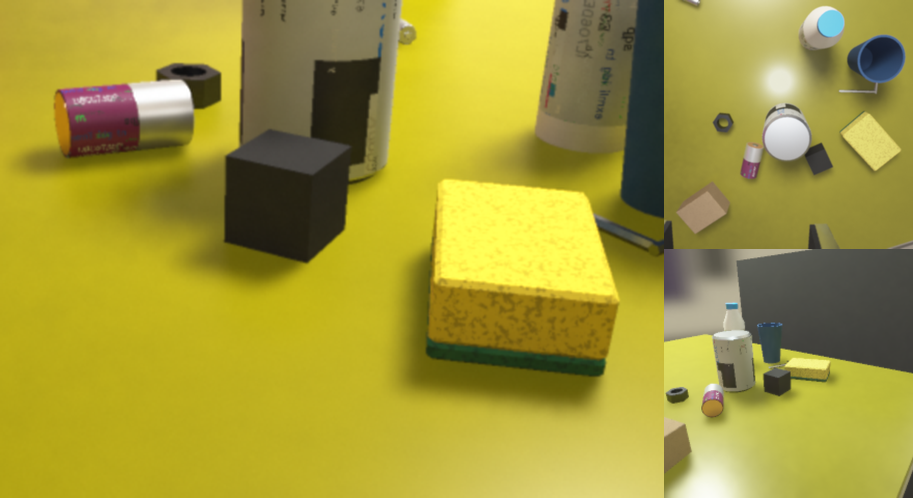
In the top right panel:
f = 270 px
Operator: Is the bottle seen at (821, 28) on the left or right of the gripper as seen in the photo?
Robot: right
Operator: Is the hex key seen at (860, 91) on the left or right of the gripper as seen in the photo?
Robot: right
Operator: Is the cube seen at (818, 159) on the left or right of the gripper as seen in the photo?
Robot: right
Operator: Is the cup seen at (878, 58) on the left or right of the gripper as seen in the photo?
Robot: right
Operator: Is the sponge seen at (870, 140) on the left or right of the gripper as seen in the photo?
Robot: right
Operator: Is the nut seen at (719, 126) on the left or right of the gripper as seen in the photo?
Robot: left
